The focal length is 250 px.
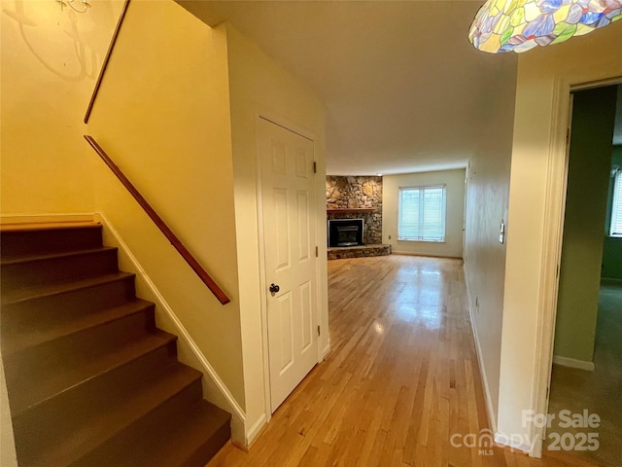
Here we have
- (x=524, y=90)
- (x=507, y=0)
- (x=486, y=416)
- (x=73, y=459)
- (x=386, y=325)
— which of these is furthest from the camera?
(x=386, y=325)

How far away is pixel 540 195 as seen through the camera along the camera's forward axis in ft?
4.20

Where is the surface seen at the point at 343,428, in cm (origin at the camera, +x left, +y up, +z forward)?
(-21, -125, 160)

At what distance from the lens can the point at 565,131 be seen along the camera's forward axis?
48.7 inches

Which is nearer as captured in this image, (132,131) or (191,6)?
(191,6)

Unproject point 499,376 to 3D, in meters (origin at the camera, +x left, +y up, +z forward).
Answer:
(-1.11, -0.84, 1.48)

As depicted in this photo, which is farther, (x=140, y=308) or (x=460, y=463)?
(x=140, y=308)

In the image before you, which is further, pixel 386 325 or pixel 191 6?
pixel 386 325

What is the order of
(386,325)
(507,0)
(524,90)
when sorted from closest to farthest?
(507,0)
(524,90)
(386,325)

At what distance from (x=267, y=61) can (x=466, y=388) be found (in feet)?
8.98

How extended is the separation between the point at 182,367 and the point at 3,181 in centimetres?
224

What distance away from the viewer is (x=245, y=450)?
1479 millimetres

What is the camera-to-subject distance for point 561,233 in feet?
4.24

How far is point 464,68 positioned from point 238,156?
1.65m

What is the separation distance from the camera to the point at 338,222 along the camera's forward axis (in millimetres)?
7641

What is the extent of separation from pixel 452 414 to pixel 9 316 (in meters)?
2.70

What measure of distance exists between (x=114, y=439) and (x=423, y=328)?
9.26 feet

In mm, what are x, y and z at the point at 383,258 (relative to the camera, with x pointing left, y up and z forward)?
(-2072, -709, 7172)

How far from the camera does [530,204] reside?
1303 mm

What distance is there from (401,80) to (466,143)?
8.58 feet

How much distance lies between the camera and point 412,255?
7477 millimetres

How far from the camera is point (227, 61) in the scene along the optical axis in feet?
4.27

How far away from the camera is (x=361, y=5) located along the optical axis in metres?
1.19
